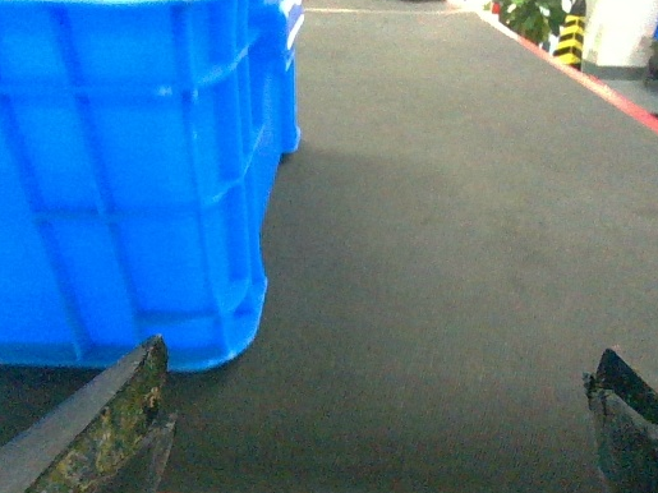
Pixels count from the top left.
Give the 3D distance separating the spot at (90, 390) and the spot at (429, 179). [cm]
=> 40.6 cm.
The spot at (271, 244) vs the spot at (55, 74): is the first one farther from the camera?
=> Yes.
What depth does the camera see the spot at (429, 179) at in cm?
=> 45.7 cm.
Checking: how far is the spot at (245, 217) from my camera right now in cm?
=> 24.7 cm.
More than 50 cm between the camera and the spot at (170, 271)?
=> No.
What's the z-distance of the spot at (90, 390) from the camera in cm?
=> 8.1 cm.
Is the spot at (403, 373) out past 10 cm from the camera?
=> Yes.
